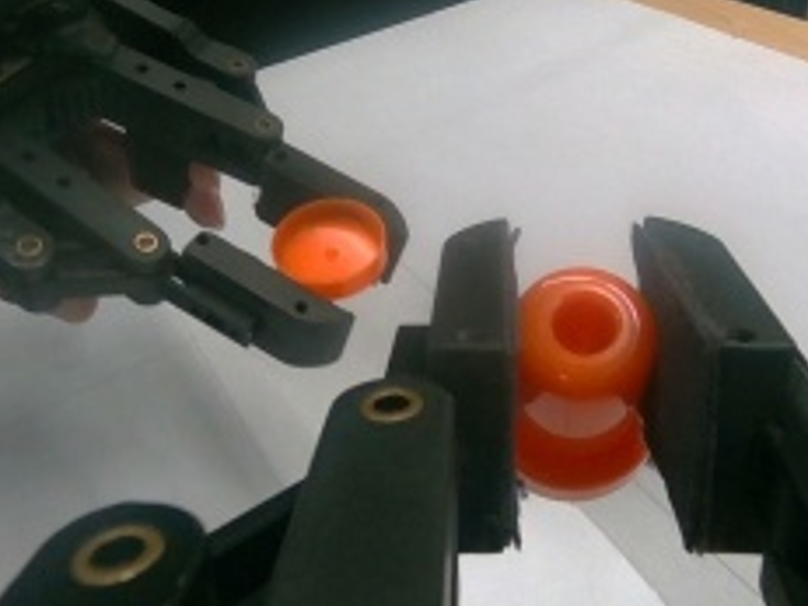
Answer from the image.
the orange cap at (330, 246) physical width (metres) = 0.027
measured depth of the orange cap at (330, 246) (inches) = 7.1
